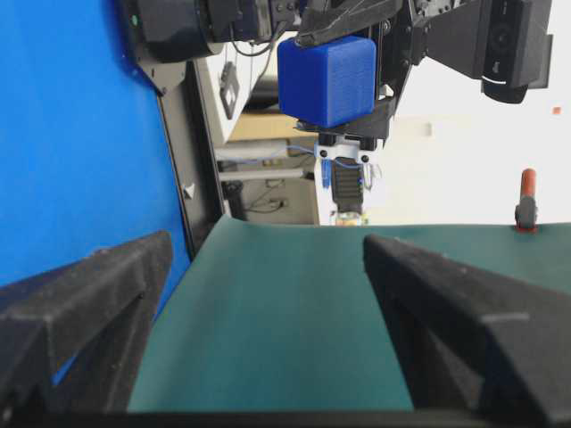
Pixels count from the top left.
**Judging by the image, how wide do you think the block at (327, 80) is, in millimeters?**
53 millimeters

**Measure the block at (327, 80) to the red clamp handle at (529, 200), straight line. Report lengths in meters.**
0.753 meters

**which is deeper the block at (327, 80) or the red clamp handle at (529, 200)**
The red clamp handle

